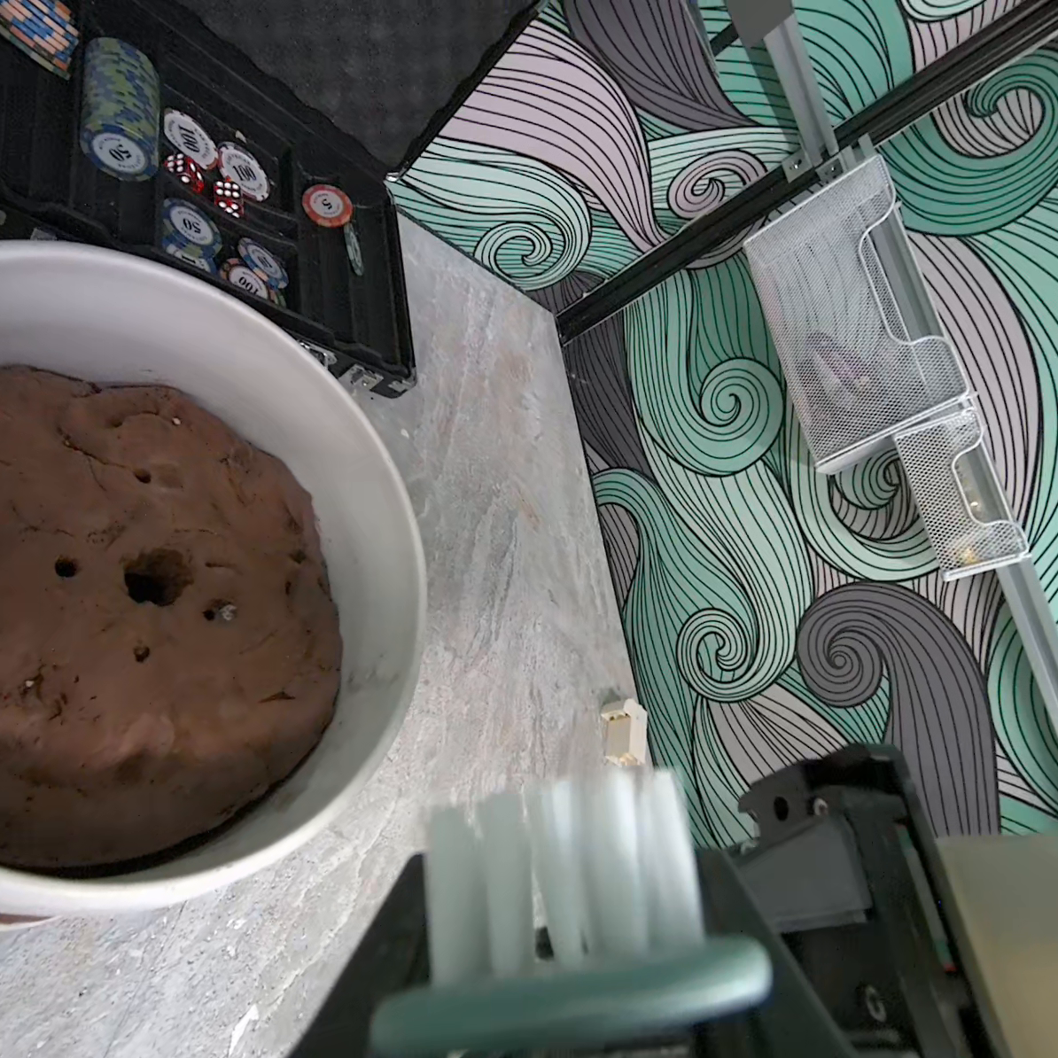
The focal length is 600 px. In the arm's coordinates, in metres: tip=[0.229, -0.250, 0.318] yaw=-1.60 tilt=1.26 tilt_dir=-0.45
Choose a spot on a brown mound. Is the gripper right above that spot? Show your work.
Brown mound: at (28, 609)
Going straight down, the gripper lands at: (175, 910)
Error right in the picture: about -0.054 m
Error up in the picture: about 0.084 m
Picture right, in the arm's axes = (cos(yaw), sin(yaw)) = (cos(-1.60), sin(-1.60)) = (-0.029, -1.000)
Picture up, in the arm's axes = (-sin(yaw), cos(yaw)) = (1.000, -0.029)
Move = error right * picture right + error up * picture up = -0.054 * (-0.029, -1.000) + 0.084 * (1.000, -0.029) = (0.086, 0.052) m
New position = tip + move = (0.229, -0.250) + (0.086, 0.052) = (0.315, -0.198) m
Distance to move = sqrt(0.086^2 + 0.052^2) = 0.100 m
Lined up (within 0.02 m)? 0.100 >= 0.02, so no
